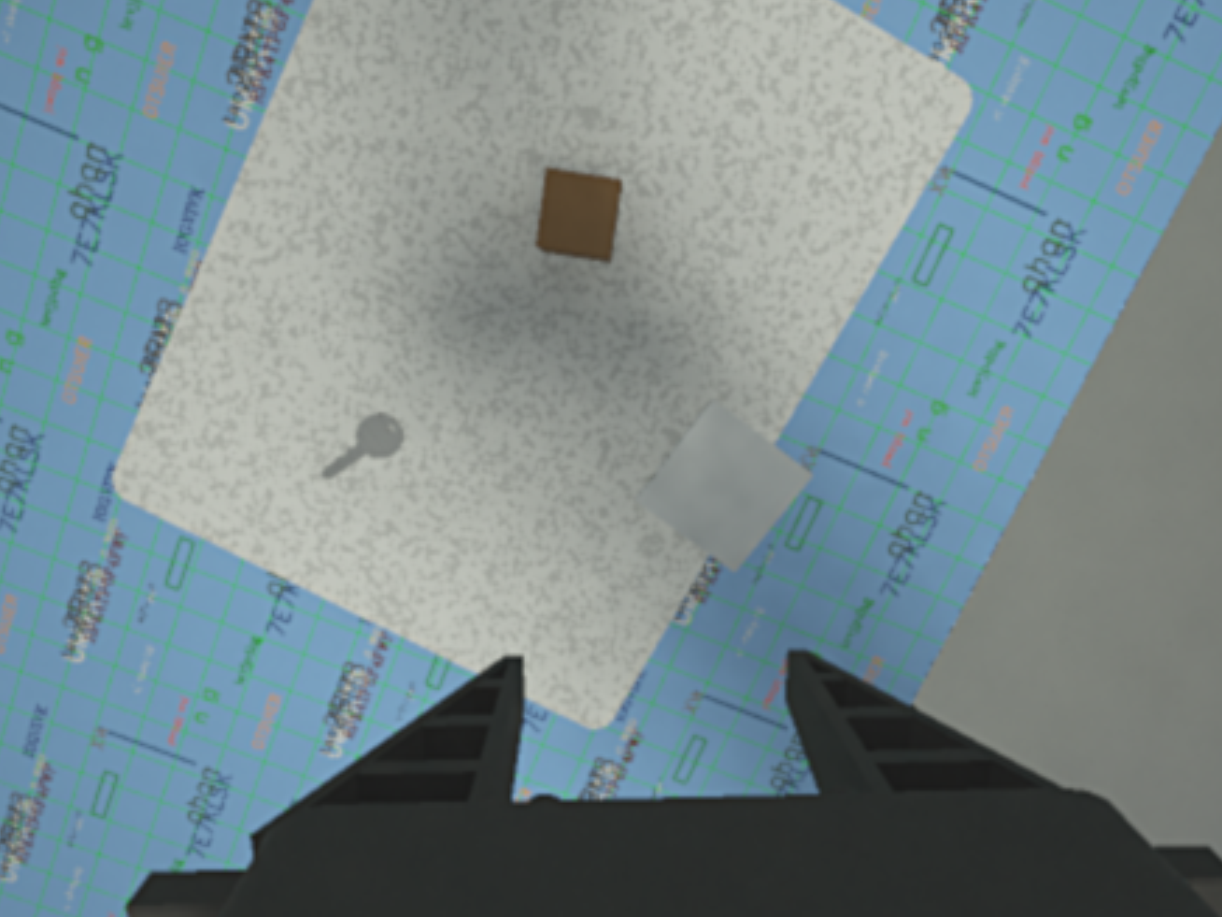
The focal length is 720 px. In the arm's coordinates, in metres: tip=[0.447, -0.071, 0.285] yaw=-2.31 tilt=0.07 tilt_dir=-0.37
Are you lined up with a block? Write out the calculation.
Block: pixel (578, 214)
Spot straight below the gripper: (631, 440)
Error right in the picture ≈ -0.026 m
Error up in the picture ≈ 0.119 m
Picture right, in the arm's axes = (cos(yaw), sin(yaw)) = (cos(-2.31), sin(-2.31)) = (-0.674, -0.739)
Picture up, in the arm's axes = (-sin(yaw), cos(yaw)) = (0.739, -0.674)
Move = error right × picture right + error up × picture up = -0.026 × (-0.674, -0.739) + 0.119 × (0.739, -0.674) = (0.105, -0.061) m
Goal = tip + move = (0.447, -0.071) + (0.105, -0.061) = (0.552, -0.132) m
Distance to move = √(0.105² + (-0.061)²) = 0.121 m
Lined up (within 0.02 m)? 0.121 ≥ 0.02, so no
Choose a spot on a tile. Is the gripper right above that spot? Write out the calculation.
Tile: pixel (724, 486)
Spot straight below the gripper: (631, 440)
Error right in the picture ≈ 0.053 m
Error up in the picture ≈ -0.026 m
Picture right, in the arm's axes = (cos(yaw), sin(yaw)) = (cos(-2.31), sin(-2.31)) = (-0.674, -0.739)
Picture up, in the arm's axes = (-sin(yaw), cos(yaw)) = (0.739, -0.674)
Move = error right × picture right + error up × picture up = 0.053 × (-0.674, -0.739) + (-0.026) × (0.739, -0.674) = (-0.055, -0.022) m
Goal = tip + move = (0.447, -0.071) + (-0.055, -0.022) = (0.392, -0.093) m
Distance to move = √((-0.055)² + (-0.022)²) = 0.059 m
Lined up (within 0.02 m)? 0.059 ≥ 0.02, so no
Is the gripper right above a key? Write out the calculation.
Key: pixel (371, 441)
Spot straight below the gripper: (631, 440)
Error right in the picture ≈ -0.147 m
Error up in the picture ≈ 0.001 m
Picture right, in the arm's axes = (cos(yaw), sin(yaw)) = (cos(-2.31), sin(-2.31)) = (-0.674, -0.739)
Picture up, in the arm's axes = (-sin(yaw), cos(yaw)) = (0.739, -0.674)
Move = error right × picture right + error up × picture up = -0.147 × (-0.674, -0.739) + 0.001 × (0.739, -0.674) = (0.100, 0.108) m
Goal = tip + move = (0.447, -0.071) + (0.100, 0.108) = (0.547, 0.037) m
Distance to move = √(0.100² + 0.108²) = 0.147 m
Lined up (within 0.02 m)? 0.147 ≥ 0.02, so no
